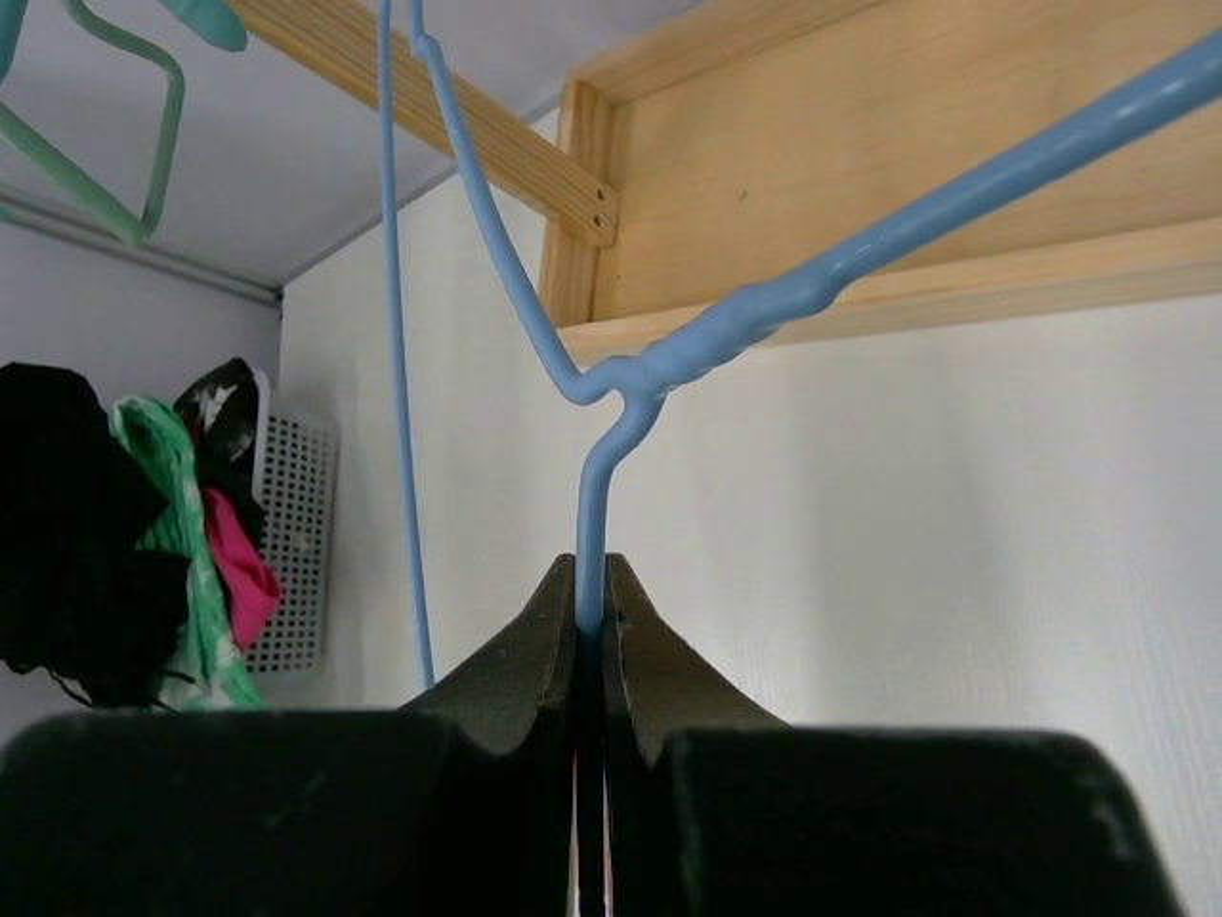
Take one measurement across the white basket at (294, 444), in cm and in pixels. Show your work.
Real size ≈ 26.7 cm
Edges: (289, 674), (296, 408)
Size in the image = sqrt((296 - 289)^2 + (674 - 408)^2) = 266 px
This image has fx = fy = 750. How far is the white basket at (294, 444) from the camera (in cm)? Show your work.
Depth = focal length * real size / size in the image = 750 * 26.7 / 266 = 75.3 cm
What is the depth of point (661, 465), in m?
0.535
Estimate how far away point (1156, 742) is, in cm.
33.2
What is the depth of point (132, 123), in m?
0.713
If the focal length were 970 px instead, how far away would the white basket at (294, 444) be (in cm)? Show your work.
Depth = focal length * real size / size in the image = 970 * 26.7 / 266 = 97.4 cm
